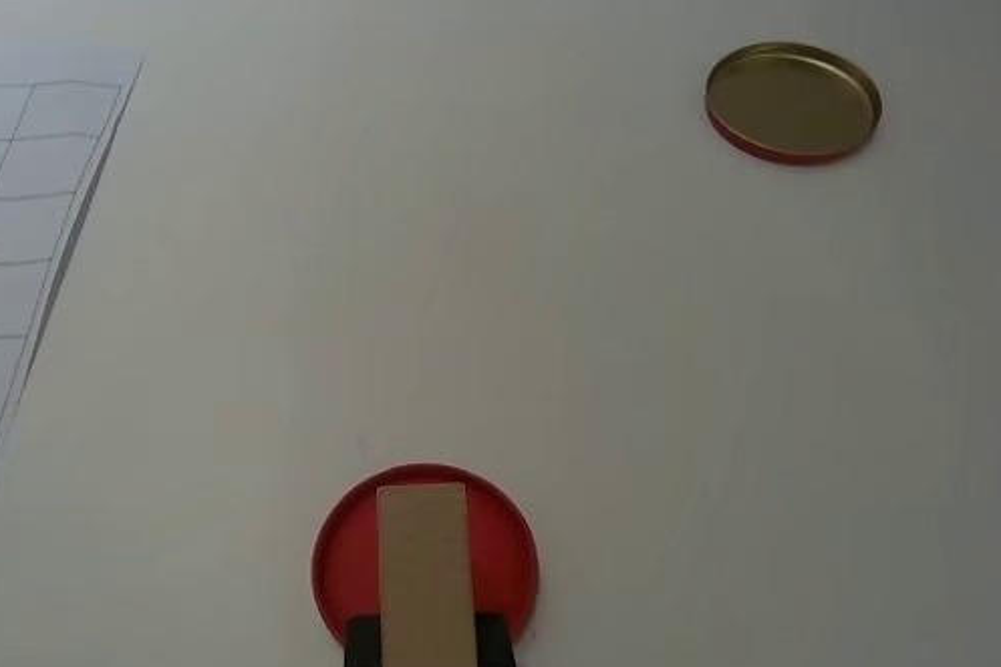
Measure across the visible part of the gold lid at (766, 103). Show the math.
Actual size ≈ 6.5 cm
Edges: (703, 103), (881, 103)
Size in the image = 881 − 703 = 178 px
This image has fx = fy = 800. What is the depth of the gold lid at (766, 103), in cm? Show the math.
Depth = focal length × actual size / size in the image = 800 × 6.5 / 178 = 29.2 cm
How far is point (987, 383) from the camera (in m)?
0.242
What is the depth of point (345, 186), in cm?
29.3
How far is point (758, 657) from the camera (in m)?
0.209
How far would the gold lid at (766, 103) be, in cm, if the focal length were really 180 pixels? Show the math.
Depth = focal length × actual size / size in the image = 180 × 6.5 / 178 = 6.6 cm
